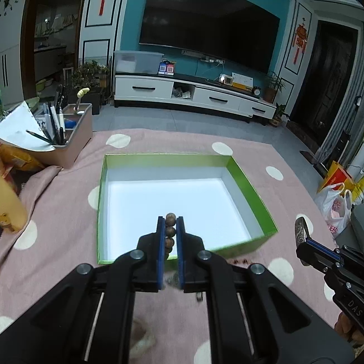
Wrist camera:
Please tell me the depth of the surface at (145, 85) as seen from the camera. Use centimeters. About 151.7 cm
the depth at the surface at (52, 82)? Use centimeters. About 219.9 cm
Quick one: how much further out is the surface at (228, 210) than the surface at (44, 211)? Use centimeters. About 10.9 cm
